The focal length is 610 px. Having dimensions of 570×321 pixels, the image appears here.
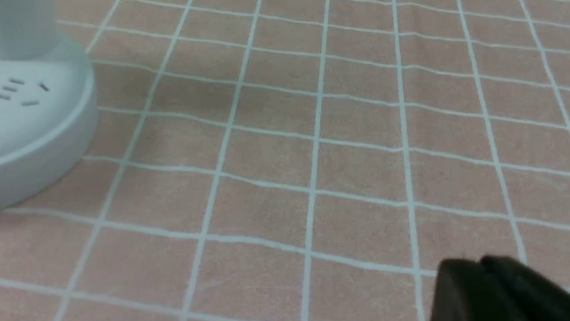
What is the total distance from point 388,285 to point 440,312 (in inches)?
5.88

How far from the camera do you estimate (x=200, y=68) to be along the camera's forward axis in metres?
0.361

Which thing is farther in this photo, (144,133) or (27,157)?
(144,133)

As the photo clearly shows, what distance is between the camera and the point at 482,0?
457mm

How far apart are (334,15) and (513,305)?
34.0cm

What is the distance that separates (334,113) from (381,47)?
0.079m

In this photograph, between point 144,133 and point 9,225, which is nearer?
point 9,225

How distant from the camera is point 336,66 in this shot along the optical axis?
0.378 m

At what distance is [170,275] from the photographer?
0.255 meters

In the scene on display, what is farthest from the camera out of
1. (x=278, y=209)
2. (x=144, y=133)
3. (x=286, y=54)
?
(x=286, y=54)

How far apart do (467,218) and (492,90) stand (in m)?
0.111

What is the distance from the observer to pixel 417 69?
0.385 meters

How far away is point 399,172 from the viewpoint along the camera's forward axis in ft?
1.040

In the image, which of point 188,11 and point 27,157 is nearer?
point 27,157

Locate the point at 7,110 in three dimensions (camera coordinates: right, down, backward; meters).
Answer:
(-0.127, -0.023, -0.271)

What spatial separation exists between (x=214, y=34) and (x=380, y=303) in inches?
8.19

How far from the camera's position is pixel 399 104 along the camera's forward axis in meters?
0.357

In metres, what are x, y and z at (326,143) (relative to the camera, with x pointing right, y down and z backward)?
(0.022, -0.009, -0.326)

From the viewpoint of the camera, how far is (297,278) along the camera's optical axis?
0.861ft

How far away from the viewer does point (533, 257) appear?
28.8cm

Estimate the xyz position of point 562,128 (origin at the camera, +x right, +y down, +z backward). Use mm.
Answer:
(156, -18, -358)

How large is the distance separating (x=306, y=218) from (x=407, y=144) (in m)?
0.080

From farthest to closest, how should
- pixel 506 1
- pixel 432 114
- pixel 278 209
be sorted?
1. pixel 506 1
2. pixel 432 114
3. pixel 278 209
